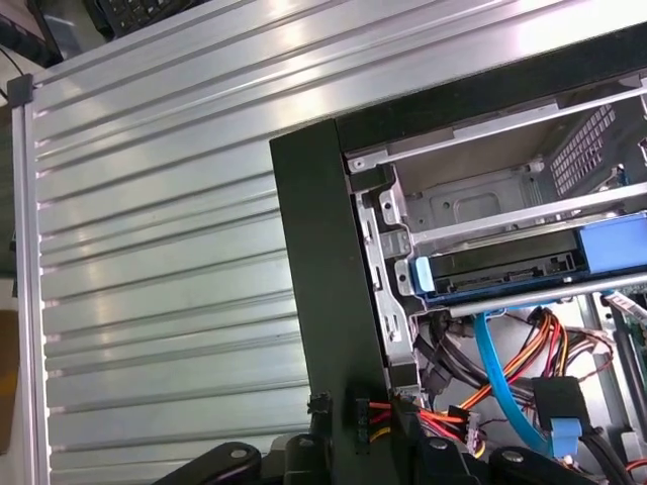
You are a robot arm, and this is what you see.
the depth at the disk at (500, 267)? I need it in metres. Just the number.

0.184

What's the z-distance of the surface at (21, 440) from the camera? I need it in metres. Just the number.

0.435

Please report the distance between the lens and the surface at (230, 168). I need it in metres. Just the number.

0.405

